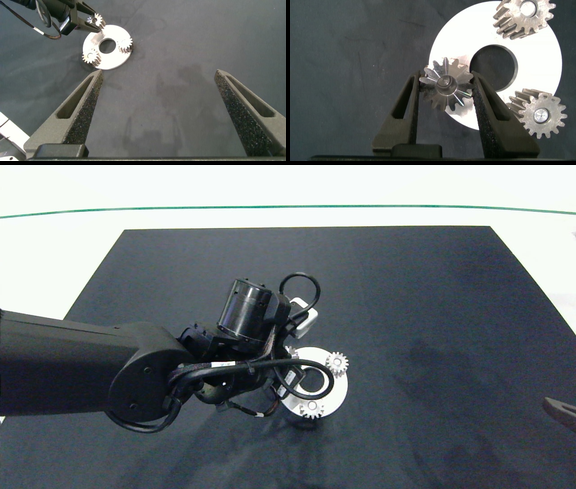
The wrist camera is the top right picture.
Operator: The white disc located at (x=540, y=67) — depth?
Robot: About 15.3 centimeters.
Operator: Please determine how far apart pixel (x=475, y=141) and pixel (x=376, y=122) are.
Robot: Approximately 12.0 centimeters.
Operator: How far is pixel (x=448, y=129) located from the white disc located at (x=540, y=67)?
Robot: Around 12.1 centimeters.
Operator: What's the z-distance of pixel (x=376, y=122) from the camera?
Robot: Around 17.3 centimeters.
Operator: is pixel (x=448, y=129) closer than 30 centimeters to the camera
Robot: yes
